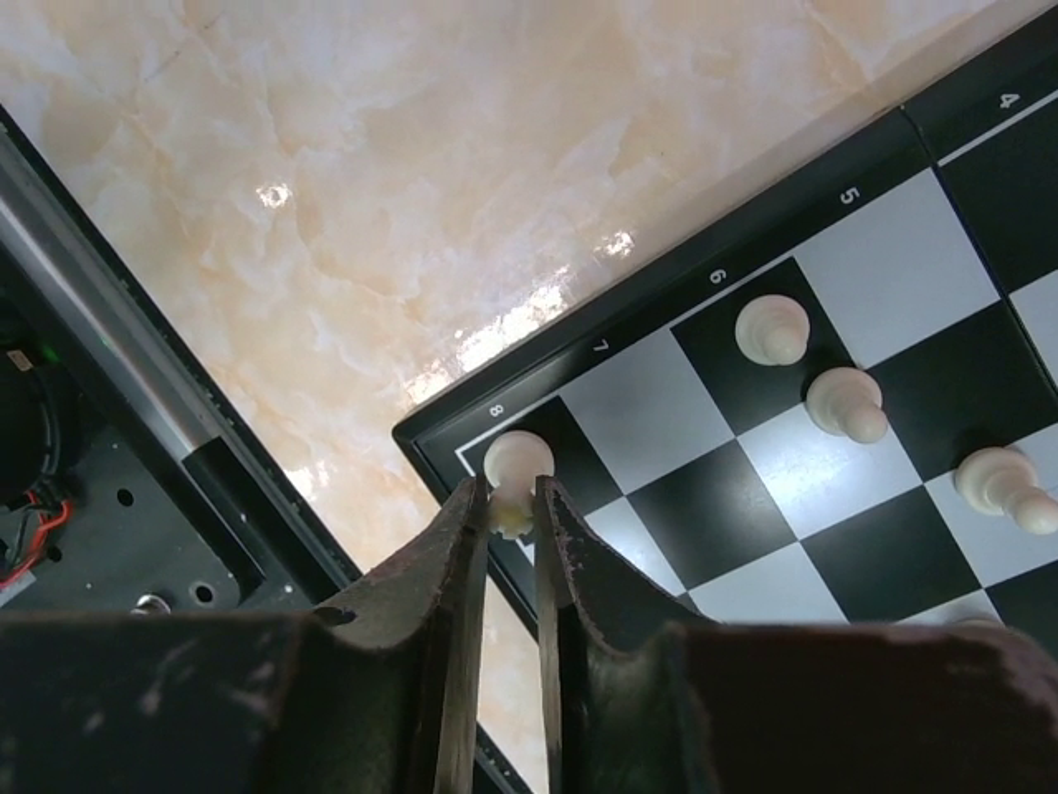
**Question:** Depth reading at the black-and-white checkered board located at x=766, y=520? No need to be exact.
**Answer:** 16 centimeters

